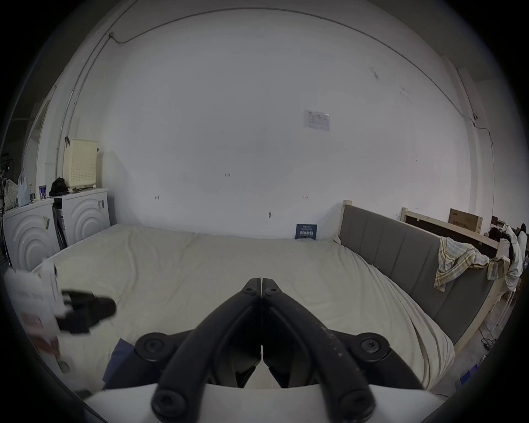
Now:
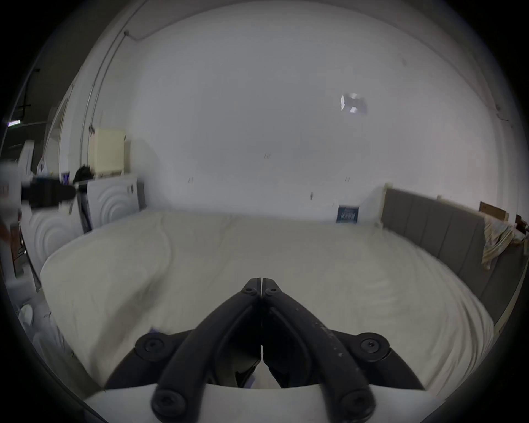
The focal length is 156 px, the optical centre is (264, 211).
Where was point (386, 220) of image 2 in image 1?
[343, 238]
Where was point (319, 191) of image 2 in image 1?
[277, 210]
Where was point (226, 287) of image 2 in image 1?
[180, 304]
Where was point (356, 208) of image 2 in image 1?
[314, 226]
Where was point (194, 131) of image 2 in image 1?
[161, 149]
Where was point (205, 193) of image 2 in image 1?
[170, 210]
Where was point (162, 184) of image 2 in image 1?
[131, 199]
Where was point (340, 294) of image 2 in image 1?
hidden
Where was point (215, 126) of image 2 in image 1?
[180, 145]
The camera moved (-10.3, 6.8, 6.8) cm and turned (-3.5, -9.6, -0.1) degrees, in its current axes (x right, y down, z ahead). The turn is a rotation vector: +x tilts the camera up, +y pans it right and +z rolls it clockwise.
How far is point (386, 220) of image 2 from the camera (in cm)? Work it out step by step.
Same point in image 1: (343, 238)
Lens distortion: too large to triangulate
Depth by eye ≈ 89.1 cm
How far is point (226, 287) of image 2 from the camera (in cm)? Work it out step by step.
Same point in image 1: (180, 304)
Lens distortion: too large to triangulate
Depth by eye ≈ 41.8 cm
